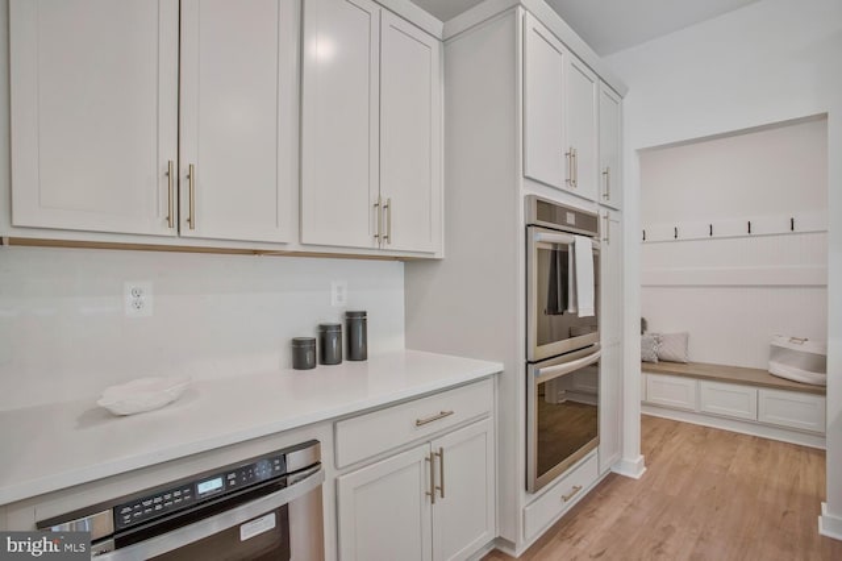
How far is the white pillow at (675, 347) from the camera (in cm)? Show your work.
Edge pixels: (657, 348), (688, 348)
Actual size ≈ 30.3 cm
Size in pixels = 688 − 657 = 31 px
Focal length ≈ 410 px
Depth = focal length × actual size / size in pixels = 410 × 30.3 / 31 = 400.7 cm
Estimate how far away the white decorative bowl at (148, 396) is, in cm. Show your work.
Edge pixels: (97, 403), (188, 384)
Actual size ≈ 27.4 cm
Size in pixels = √((188 − 97)² + (403 − 384)²) = 93 px
Depth = focal length × actual size / size in pixels = 410 × 27.4 / 93 = 120.8 cm
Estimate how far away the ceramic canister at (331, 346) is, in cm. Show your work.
Edge pixels: (329, 322), (331, 365)
Actual size ≈ 19.0 cm
Size in pixels = √((331 − 329)² + (365 − 322)²) = 43 px
Depth = focal length × actual size / size in pixels = 410 × 19.0 / 43 = 181.2 cm
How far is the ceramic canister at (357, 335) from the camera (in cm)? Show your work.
Edge pixels: (356, 310), (356, 361)
Actual size ≈ 23.9 cm
Size in pixels = 361 − 310 = 51 px
Depth = focal length × actual size / size in pixels = 410 × 23.9 / 51 = 192.1 cm
